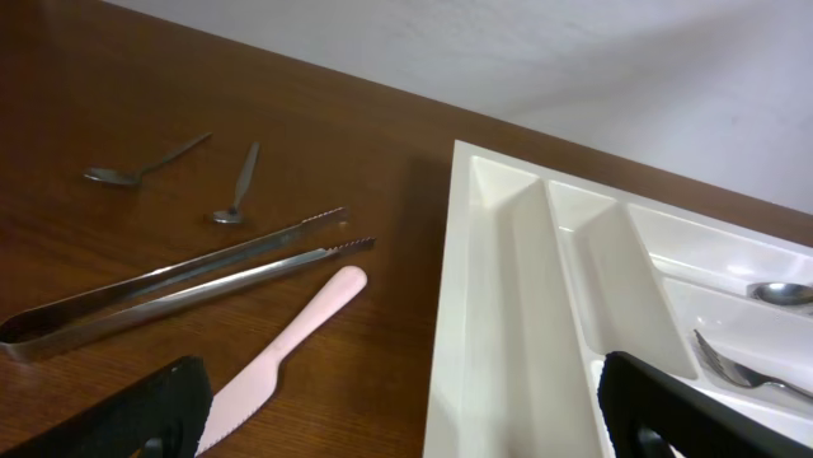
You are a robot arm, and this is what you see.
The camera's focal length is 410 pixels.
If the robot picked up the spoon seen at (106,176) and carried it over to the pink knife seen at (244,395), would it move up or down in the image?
down
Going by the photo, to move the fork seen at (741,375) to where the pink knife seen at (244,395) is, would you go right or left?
left
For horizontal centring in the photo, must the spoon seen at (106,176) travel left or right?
right
